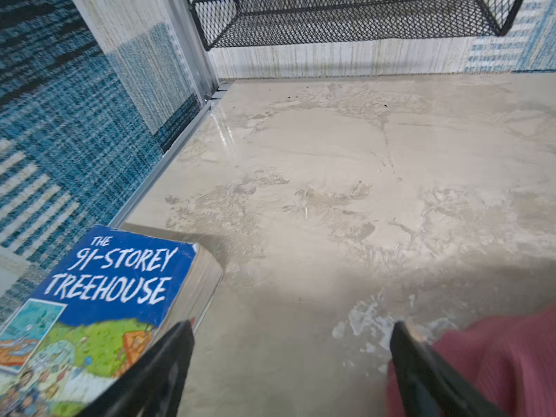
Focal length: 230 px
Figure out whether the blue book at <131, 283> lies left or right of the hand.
Left.

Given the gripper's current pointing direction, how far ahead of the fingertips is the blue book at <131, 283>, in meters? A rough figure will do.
0.06 meters.

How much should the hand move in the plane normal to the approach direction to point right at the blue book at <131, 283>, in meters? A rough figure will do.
0.11 meters to the left; 0.03 meters down.

